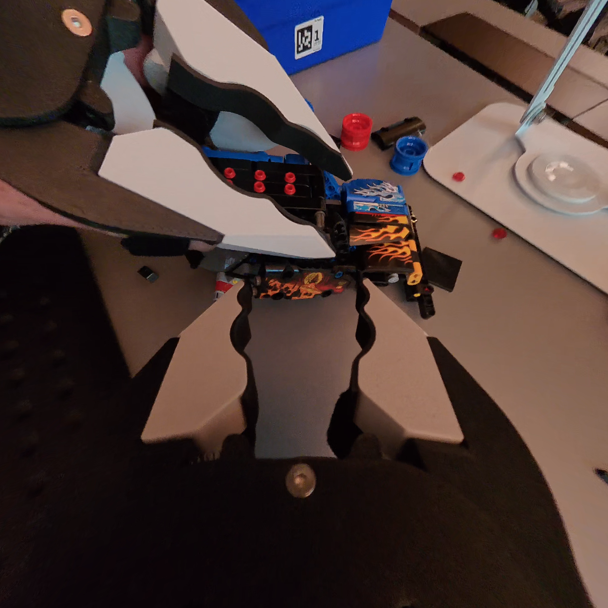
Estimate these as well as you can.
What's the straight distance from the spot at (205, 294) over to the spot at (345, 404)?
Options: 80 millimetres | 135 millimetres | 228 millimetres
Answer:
135 millimetres
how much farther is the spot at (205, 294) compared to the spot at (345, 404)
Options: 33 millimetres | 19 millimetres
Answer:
33 millimetres
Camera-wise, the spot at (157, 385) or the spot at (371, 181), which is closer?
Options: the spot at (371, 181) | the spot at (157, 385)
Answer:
the spot at (157, 385)
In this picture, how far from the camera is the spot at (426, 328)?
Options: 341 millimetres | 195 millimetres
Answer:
195 millimetres
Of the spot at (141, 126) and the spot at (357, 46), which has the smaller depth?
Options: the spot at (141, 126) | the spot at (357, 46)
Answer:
the spot at (141, 126)
